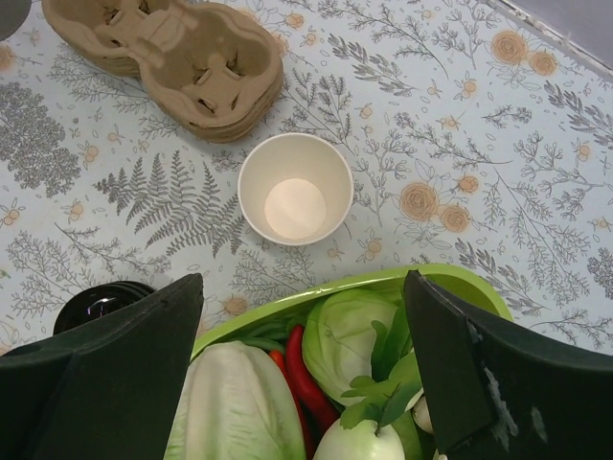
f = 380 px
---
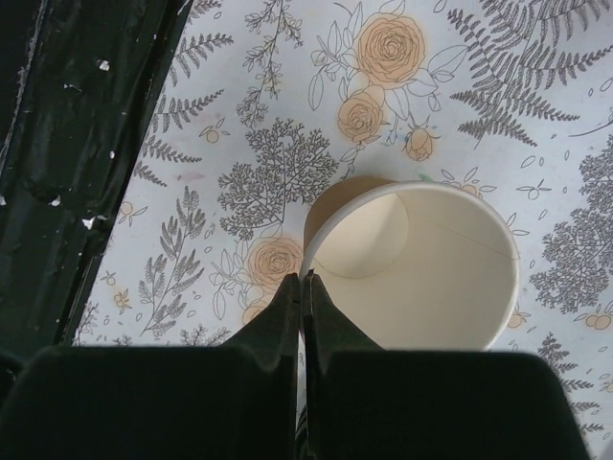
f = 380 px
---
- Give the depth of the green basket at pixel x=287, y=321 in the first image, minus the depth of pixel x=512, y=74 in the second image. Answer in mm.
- 97 mm
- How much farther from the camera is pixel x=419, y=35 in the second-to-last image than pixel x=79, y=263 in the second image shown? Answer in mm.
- 152 mm
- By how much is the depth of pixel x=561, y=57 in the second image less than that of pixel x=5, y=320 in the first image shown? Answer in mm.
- 136 mm
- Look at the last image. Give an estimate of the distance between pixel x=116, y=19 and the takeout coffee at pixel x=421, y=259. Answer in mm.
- Around 224 mm
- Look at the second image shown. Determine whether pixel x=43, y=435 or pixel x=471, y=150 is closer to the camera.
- Pixel x=43, y=435
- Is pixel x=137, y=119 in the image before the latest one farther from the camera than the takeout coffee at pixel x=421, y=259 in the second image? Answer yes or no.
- Yes
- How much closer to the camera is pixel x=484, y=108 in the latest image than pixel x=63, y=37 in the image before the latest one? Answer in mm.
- 100 mm
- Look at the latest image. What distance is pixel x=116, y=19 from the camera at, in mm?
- Around 218 mm
